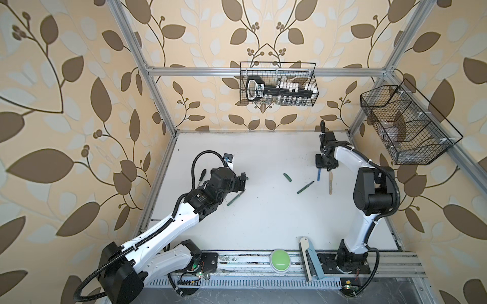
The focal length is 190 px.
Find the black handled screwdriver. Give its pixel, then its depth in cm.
(201, 178), 99.8 cm
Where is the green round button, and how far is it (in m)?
(280, 262), 0.733 m
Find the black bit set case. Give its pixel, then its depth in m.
(282, 93), 0.846 m
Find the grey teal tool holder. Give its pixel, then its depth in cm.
(312, 267), 71.8 cm
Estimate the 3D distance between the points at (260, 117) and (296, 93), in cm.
38.1
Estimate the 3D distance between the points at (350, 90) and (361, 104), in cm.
17.7
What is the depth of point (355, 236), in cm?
61.2
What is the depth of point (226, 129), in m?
1.257
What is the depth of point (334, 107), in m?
1.118
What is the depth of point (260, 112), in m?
1.148
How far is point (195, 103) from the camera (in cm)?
110.1
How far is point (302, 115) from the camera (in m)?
1.163
